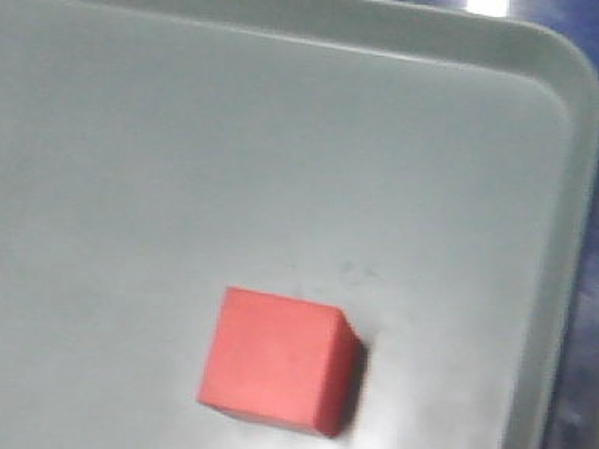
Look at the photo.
* **depth of the red block (cm):** 21.4
* **the red block width, estimated (cm):** 3.6
